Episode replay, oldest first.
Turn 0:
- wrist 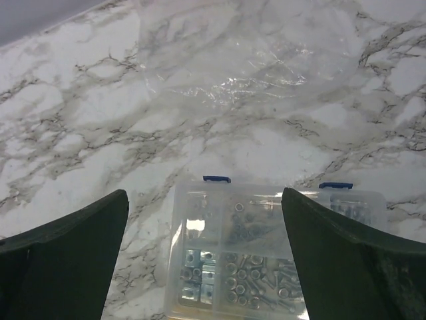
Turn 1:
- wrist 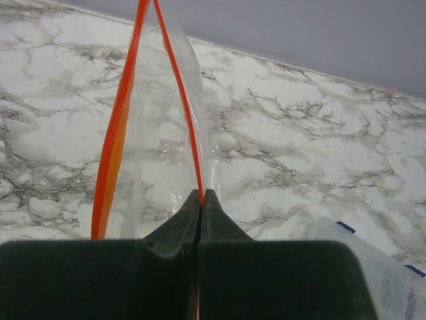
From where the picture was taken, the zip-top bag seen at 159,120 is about 38.4 cm away.
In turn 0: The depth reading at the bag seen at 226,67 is 33.6 cm.
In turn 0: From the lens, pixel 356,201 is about 27.3 cm away.
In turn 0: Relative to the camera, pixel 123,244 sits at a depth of 31.3 cm.
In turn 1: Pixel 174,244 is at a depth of 7.5 cm.
